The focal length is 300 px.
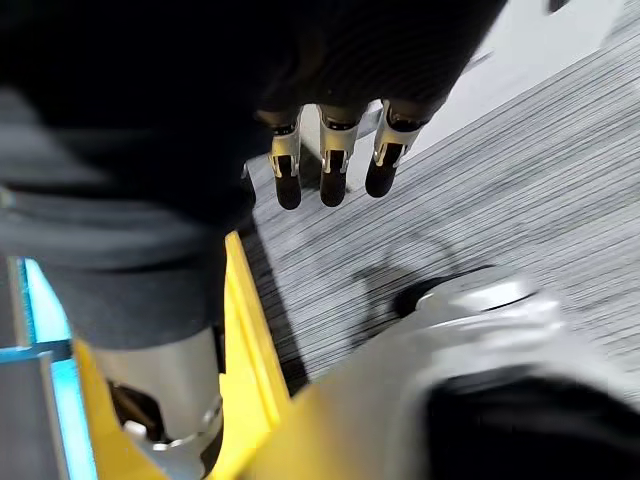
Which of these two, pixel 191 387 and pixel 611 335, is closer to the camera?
pixel 191 387

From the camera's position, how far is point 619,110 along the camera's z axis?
1.444 feet

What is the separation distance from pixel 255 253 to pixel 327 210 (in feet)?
0.69

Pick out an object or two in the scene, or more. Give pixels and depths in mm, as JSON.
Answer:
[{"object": "grey floor", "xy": [520, 180], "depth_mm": 490}]

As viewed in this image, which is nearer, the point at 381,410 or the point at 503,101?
the point at 381,410

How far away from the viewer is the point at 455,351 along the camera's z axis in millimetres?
144

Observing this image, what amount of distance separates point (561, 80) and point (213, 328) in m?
0.66

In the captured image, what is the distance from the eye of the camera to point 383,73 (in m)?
0.06

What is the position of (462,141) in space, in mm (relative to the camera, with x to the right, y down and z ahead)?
(268, -196, 534)

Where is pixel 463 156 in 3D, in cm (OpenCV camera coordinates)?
(26.8, -16.8, 53.1)

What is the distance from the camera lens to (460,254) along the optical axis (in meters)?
0.52

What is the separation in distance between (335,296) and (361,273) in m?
0.07

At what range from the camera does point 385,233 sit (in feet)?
1.90

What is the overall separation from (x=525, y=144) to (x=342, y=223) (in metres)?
0.34

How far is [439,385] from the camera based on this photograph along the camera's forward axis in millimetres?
129

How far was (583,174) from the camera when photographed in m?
0.45

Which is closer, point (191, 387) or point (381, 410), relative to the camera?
point (191, 387)

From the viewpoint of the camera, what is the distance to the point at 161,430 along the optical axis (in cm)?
7.3
